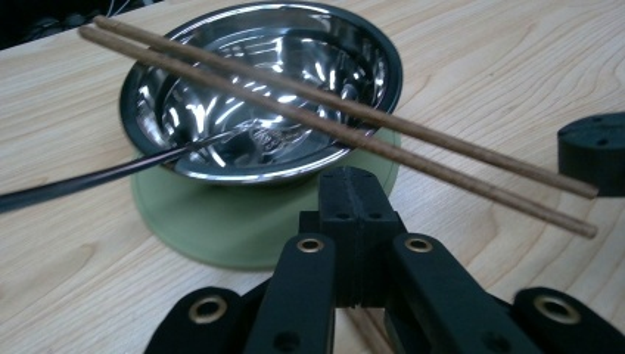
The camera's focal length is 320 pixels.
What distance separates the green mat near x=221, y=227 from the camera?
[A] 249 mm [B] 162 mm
B

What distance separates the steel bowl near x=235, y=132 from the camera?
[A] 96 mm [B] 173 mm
B

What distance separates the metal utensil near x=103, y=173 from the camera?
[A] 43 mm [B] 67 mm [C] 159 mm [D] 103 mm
D

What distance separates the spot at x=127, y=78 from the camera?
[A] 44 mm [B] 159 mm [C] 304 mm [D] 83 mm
B

